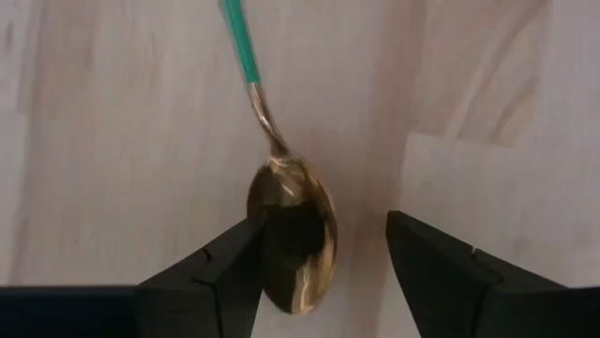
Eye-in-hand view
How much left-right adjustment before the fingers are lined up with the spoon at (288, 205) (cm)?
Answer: Left by 1.5 centimetres
